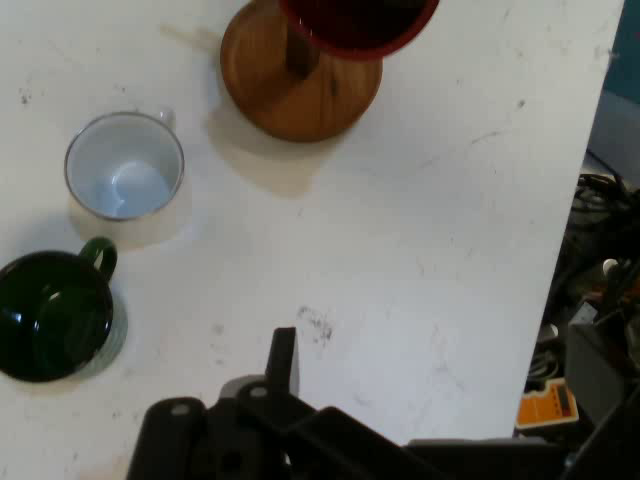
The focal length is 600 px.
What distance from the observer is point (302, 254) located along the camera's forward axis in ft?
1.721

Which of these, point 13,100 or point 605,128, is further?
point 605,128

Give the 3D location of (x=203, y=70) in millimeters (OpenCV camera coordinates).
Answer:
(-109, -158, 567)

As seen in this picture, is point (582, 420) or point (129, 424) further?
point (582, 420)

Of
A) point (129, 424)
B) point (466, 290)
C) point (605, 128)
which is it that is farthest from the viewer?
point (605, 128)

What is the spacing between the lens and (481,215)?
545 millimetres

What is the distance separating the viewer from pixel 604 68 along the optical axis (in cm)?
59.0

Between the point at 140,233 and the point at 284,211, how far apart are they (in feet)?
0.409

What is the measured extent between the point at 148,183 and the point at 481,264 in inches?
11.86

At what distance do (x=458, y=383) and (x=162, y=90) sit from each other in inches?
14.53

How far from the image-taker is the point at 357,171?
0.549 metres

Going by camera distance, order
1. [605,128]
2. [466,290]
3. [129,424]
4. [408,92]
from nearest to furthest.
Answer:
[129,424]
[466,290]
[408,92]
[605,128]

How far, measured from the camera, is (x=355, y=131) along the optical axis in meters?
0.559

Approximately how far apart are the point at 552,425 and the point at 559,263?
25.3cm

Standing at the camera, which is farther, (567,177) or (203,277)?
(567,177)

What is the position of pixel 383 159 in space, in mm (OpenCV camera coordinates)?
(58, -73, 554)

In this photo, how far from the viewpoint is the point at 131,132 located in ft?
1.605

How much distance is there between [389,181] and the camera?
0.548 meters

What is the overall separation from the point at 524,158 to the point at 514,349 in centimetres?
17.6

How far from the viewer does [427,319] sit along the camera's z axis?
1.693 ft

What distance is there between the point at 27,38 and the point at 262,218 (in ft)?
0.907

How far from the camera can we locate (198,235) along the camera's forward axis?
52.5 centimetres

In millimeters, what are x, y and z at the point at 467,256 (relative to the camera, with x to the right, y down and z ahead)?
(129, 15, 534)
